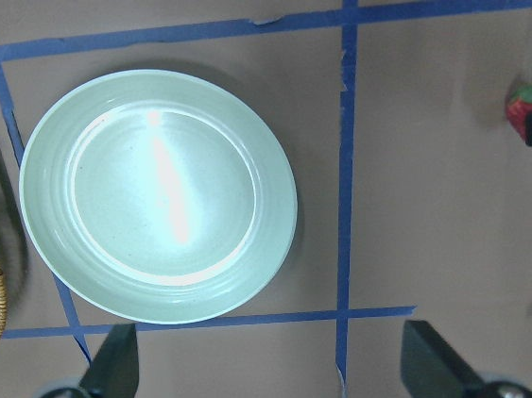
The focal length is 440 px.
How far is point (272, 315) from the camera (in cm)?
38.7
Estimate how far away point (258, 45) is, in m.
0.288
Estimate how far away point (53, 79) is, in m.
0.300
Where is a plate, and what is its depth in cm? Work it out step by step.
Pixel: (159, 197)
Edges: (20, 196), (295, 196)
Size in pixels = 295 - 20 = 275 px
Actual size ≈ 19.5 cm
Depth = focal length * actual size / size in pixels = 440 * 19.5 / 275 = 31.2 cm
